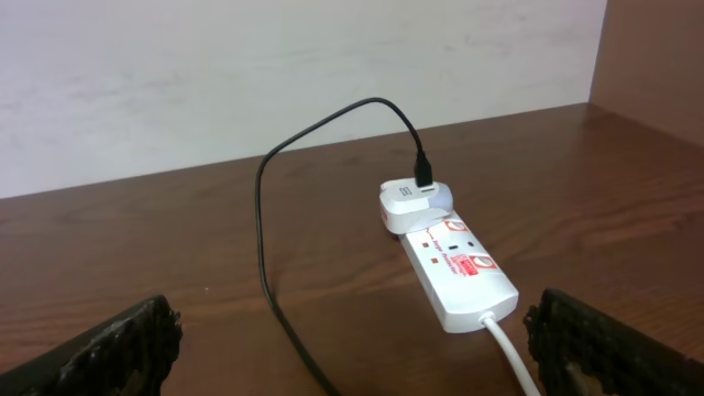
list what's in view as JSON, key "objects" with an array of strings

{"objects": ["white power strip", "white adapter", "black cable", "white cord", "brown wooden surface", "pale wall", "gripper fingers"]}

Which one is more in the foreground, the spot at (205,288) or the spot at (465,176)?

spot at (205,288)

Work out which of the white adapter at (409,204) and the pale plain wall at (221,66) is closer to the camera.

white adapter

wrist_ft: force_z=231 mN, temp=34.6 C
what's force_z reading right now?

231 mN

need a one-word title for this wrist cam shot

Charging

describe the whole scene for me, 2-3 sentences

A white power strip lies on a dark brown wooden surface with a white adapter plugged into its far end. A black cable runs from the adapter, arches up and drops out of the bottom of the frame, while the strip's own white cord also exits at the bottom. A pale wall is behind, and dark gripper fingers show at the lower left and right.

What's the depth of the spot at (132,58) in this frame in inches? Digits only.

19.9

